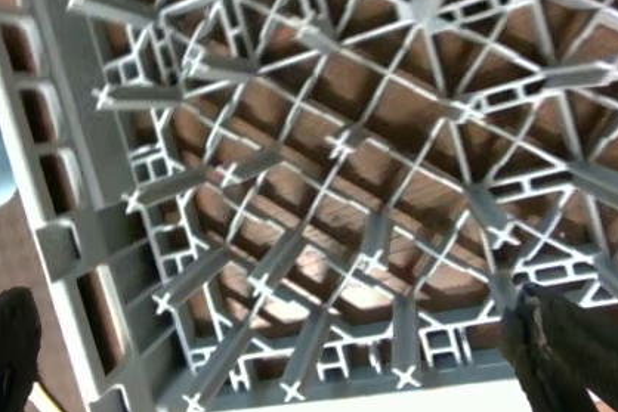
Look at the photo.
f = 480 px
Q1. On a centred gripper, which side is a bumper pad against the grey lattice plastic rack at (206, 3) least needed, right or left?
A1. right

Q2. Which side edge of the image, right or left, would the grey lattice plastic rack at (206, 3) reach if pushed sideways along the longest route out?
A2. right

